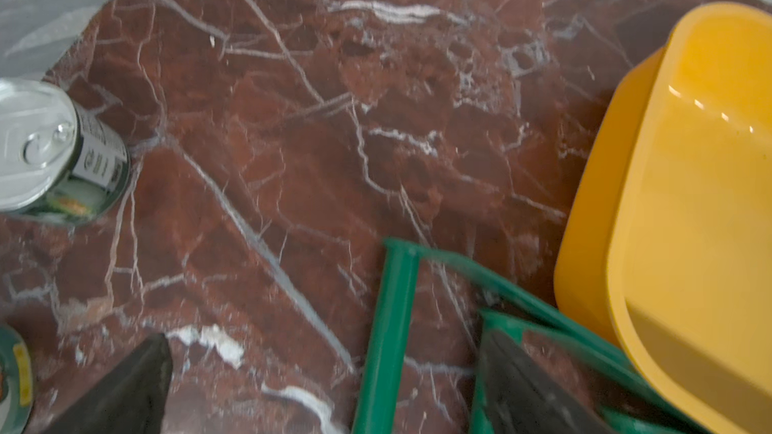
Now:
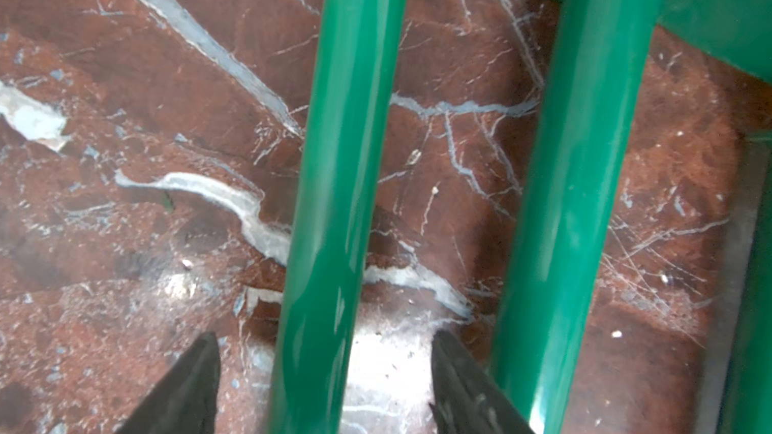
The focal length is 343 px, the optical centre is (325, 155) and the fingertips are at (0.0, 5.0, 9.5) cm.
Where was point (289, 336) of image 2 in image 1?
out of view
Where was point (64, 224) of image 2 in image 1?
[231, 410]
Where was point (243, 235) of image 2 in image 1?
[321, 429]
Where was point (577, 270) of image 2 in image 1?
out of view
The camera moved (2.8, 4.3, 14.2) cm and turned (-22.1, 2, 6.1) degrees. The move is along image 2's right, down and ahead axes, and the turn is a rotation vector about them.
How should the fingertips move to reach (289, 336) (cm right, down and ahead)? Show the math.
In image 1: out of view, so can't triangulate
Depth ≈ 9.5 cm
Right of the camera ≈ -1.0 cm
Down from the camera ≈ 4.7 cm
From the fingertips = (right, down, depth) - fingertips = (-1.0, 4.7, 9.5) - (0.0, 5.0, 9.5) = (-1.0, -0.3, 0.0) cm
Is that point where the fingertips would close? yes
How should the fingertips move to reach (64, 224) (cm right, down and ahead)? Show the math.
In image 1: (231, 410)
Lens distortion: small
Corrected for the turn = (231, 410) rotated by (22.1, -2, -6.1) degrees = (252, 252)
Parallax in x = 252 - 64 = 188 px
Pixels from centre = 252 - 325 = -73 px
Depth = (focal length × move right - pixels from centre × move ahead) / parallax = (343 × 2.8 - (-73) × 14.2) / 188 = (960.4 - (-1036.6)) / 188 = 1997 / 188 = 10.6 cm
Right of the camera = (x - centre x) × depth / focal length = (64 - 325) × 10.6 / 343 = -8.1 cm
Down from the camera = (y - centre y) × depth / focal length = (224 - 155) × 10.6 / 343 = 2.1 cm
From the fingertips = (right, down, depth) - fingertips = (-8.1, 2.1, 10.6) - (0.0, 5.0, 9.5) = (-8.1, -2.9, 1.1) cm
Is that point where the fingertips would close? no
